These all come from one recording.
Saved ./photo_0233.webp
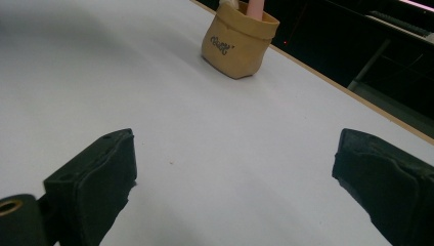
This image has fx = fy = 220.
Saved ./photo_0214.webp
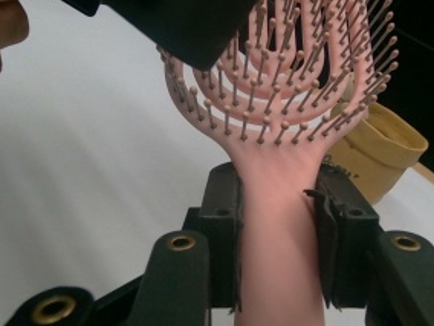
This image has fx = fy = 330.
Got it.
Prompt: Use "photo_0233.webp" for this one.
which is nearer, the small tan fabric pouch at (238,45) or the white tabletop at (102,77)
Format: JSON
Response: {"result": "white tabletop"}

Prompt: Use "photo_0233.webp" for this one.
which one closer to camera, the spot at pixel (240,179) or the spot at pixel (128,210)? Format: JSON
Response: {"result": "spot at pixel (128,210)"}

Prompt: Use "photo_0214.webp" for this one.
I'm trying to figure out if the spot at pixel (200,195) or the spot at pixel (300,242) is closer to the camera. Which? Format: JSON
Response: {"result": "spot at pixel (300,242)"}

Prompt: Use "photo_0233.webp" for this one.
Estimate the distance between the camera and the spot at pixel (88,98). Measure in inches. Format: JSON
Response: {"result_in": 7.3}

